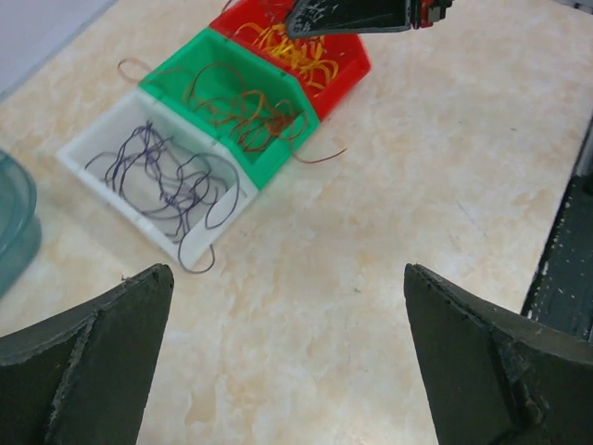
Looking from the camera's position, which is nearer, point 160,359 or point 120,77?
point 160,359

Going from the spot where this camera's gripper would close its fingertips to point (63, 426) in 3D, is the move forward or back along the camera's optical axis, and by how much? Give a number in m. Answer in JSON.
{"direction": "back", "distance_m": 0.073}

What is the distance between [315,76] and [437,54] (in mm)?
201

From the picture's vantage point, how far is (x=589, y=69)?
0.591 m

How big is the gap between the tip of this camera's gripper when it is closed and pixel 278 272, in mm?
305

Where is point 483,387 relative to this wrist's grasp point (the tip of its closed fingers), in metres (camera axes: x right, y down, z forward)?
(0.045, 0.017, -0.060)

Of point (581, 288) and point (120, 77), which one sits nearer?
point (581, 288)

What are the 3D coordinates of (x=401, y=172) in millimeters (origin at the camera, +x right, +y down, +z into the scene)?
(132, -63, 509)

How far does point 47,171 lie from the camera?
1.616 feet

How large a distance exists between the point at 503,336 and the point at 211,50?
0.507m

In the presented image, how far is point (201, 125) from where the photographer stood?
433 millimetres

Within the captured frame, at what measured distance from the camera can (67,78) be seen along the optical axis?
55.6 centimetres

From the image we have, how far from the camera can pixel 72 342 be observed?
0.263 ft

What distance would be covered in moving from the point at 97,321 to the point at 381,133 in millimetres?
490

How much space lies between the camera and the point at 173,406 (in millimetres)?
391

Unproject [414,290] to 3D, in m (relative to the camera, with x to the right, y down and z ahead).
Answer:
(0.040, 0.023, 0.136)

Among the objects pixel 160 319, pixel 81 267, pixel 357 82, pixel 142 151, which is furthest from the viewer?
pixel 357 82

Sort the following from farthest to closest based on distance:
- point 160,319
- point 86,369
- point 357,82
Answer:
point 357,82 > point 160,319 > point 86,369

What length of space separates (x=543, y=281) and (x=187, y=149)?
433 millimetres

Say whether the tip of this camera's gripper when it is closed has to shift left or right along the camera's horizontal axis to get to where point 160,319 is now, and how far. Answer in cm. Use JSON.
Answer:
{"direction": "left", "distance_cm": 4.2}

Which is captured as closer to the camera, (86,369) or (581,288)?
(86,369)

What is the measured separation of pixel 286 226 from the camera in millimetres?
474

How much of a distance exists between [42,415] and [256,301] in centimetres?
37.1

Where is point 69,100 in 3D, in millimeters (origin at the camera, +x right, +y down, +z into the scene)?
(-312, -168, 539)

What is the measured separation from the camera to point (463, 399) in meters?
0.099

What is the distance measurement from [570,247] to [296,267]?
32.3 cm

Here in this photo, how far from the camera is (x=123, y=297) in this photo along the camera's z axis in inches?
4.20
